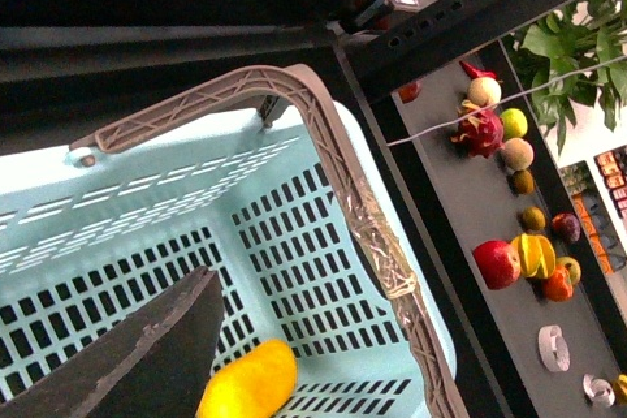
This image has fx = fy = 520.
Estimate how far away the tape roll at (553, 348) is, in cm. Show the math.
Real size: about 10.3 cm
Edge pixels: (554, 326), (554, 371)
Size in the image = 371 - 326 = 45 px
Depth = focal length * real size / size in the image = 520 * 10.3 / 45 = 119.0 cm
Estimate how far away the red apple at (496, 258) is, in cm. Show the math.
Real size: about 9.2 cm
Edge pixels: (488, 241), (509, 284)
Size in the image = sqrt((509 - 488)^2 + (284 - 241)^2) = 48 px
Depth = focal length * real size / size in the image = 520 * 9.2 / 48 = 99.7 cm
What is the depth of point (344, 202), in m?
0.25
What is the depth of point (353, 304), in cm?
52.4
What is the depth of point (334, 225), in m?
0.51
